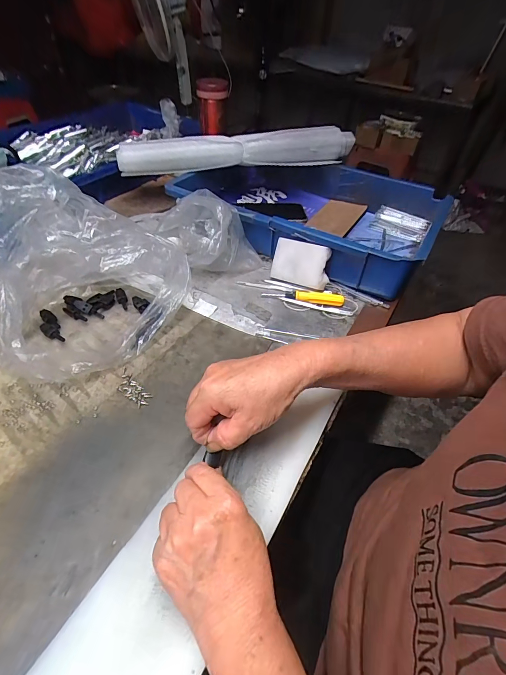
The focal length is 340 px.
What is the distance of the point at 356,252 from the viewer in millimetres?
459

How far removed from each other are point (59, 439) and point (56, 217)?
25.6 centimetres

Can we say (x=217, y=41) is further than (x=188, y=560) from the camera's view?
Yes

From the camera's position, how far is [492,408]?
9.26 inches

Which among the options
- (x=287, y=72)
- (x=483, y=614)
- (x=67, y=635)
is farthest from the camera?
(x=287, y=72)

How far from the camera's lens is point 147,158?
573 mm

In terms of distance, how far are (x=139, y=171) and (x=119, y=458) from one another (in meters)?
0.48

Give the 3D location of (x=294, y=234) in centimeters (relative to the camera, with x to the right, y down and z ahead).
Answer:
(6.1, -14.9, 49.4)

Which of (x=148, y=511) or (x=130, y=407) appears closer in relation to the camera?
(x=148, y=511)

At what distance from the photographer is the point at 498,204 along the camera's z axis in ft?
5.68

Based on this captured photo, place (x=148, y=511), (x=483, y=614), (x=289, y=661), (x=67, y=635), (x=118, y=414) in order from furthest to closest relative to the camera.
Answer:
(x=118, y=414) → (x=148, y=511) → (x=67, y=635) → (x=289, y=661) → (x=483, y=614)

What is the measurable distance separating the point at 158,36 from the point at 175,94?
0.67 metres

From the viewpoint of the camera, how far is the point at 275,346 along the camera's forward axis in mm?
430

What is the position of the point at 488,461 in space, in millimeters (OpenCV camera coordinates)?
(142, 75, 205)

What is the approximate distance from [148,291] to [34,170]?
19.0cm

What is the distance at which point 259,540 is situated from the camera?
0.776 ft

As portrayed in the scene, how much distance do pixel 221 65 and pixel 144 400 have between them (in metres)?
1.77

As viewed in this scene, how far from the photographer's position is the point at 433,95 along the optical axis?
1391mm

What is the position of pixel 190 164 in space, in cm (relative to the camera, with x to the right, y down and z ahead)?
(-10.8, -30.1, 59.5)

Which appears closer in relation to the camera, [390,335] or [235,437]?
[235,437]

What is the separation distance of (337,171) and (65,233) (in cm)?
49.5

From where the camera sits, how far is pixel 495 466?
0.657 ft

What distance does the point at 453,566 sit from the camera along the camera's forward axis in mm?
187
